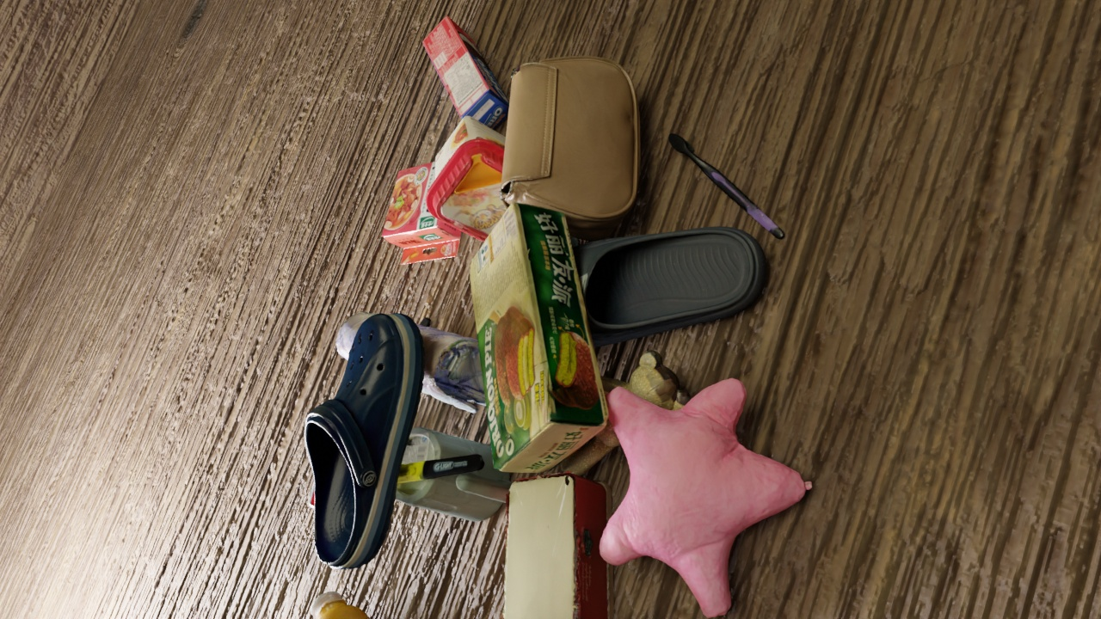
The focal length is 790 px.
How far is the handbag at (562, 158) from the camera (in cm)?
85.9
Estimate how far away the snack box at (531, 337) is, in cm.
75.6
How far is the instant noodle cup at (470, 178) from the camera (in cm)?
96.2
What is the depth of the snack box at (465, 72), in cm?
110.0
